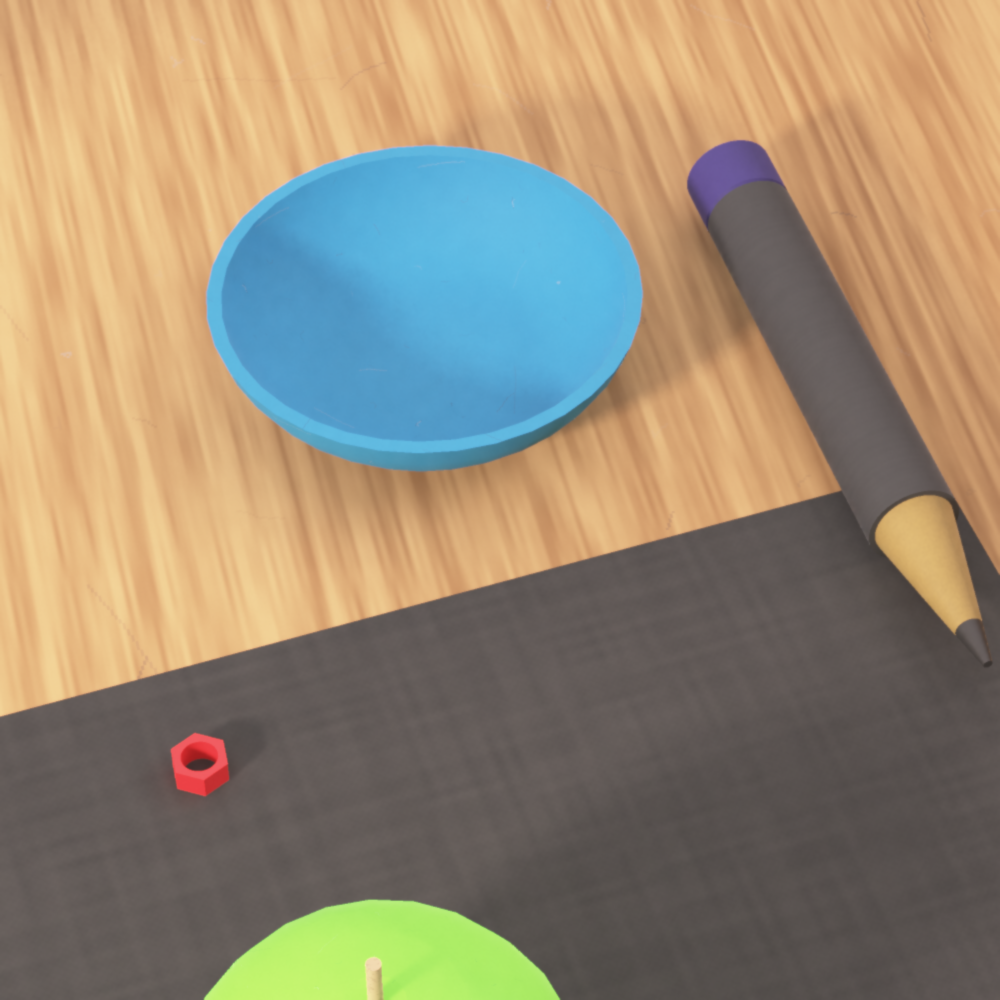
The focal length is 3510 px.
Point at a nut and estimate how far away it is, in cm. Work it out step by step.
Pixel: (200, 751)
Edge pixels: (194, 734), (205, 795)
Span in the image = sqrt((205 - 194)**2 + (795 - 734)**2) = 62 px
True span ~ 1.2 cm
Depth = focal length * true span / span in the image = 3510 * 1.2 / 62 = 67.9 cm
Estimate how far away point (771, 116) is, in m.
0.77
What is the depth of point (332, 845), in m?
0.64
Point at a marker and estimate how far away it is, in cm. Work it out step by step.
Pixel: (837, 380)
Edge pixels: (810, 429), (892, 384)
Span in the image = sqrt((892 - 810)**2 + (429 - 384)**2) = 94 px
True span ~ 1.8 cm
Depth = focal length * true span / span in the image = 3510 * 1.8 / 94 = 67.2 cm
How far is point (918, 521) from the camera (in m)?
0.67
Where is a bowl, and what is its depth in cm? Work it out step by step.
Pixel: (424, 306)
Edge pixels: (208, 321), (642, 295)
Span in the image = sqrt((642 - 208)**2 + (321 - 295)**2) = 435 px
True span ~ 8.7 cm
Depth = focal length * true span / span in the image = 3510 * 8.7 / 435 = 70.2 cm
